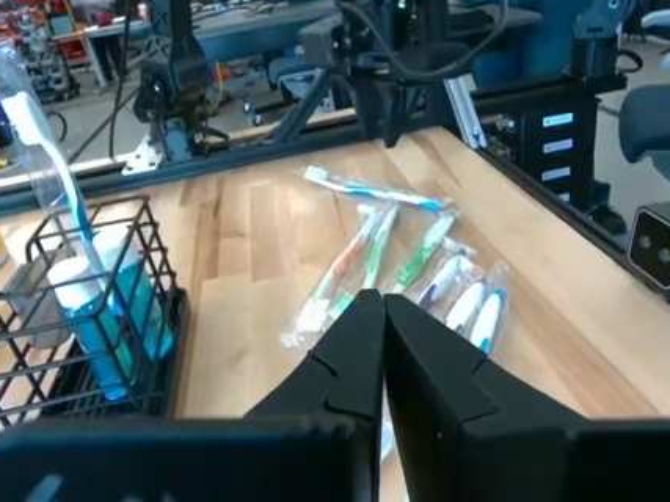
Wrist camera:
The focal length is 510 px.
open gripper how much for the white cap seen at [74, 295]? Answer in metres. Reply in plain English.
Answer: The width of the white cap seen at [74, 295] is 0.023 m.
How far apart, point to point, are the white cap seen at [74, 295] and the toothbrush seen at [316, 174]? Answer in metres. Reply in plain English.
Answer: The 3D distance between the white cap seen at [74, 295] and the toothbrush seen at [316, 174] comes to 0.393 m.
Next: the toothbrush seen at [316, 174] or the white cap seen at [74, 295], which is closer to the camera? Reply in plain English.
Answer: Checking the toothbrush seen at [316, 174] against the white cap seen at [74, 295], the one with less depth is the white cap.
